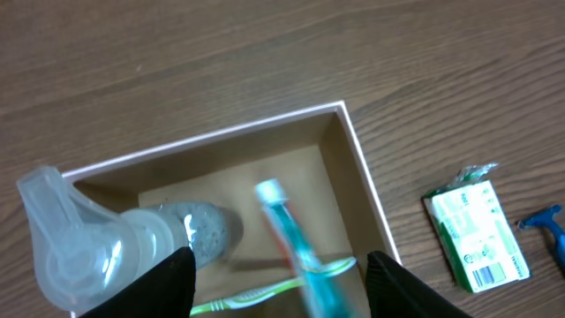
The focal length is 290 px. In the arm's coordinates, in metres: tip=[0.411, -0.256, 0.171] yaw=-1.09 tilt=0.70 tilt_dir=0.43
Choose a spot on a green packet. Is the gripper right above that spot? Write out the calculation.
Green packet: at (487, 261)
Spot straight below the gripper: (274, 241)
Gap right in the picture ≈ 0.180 m
Gap up in the picture ≈ -0.015 m
Picture right, in the arm's axes = (cos(yaw), sin(yaw)) = (cos(-1.09), sin(-1.09)) = (0.462, -0.887)
Picture up, in the arm's axes = (-sin(yaw), cos(yaw)) = (0.887, 0.462)
Move = gap right × picture right + gap up × picture up = 0.180 × (0.462, -0.887) + (-0.015) × (0.887, 0.462) = (0.070, -0.167) m
Target = tip + move = (0.411, -0.256) + (0.070, -0.167) = (0.481, -0.423) m
Length of the move = √(0.070² + (-0.167)²) = 0.181 m
Lined up (within 0.02 m)? 0.181 ≥ 0.02, so no
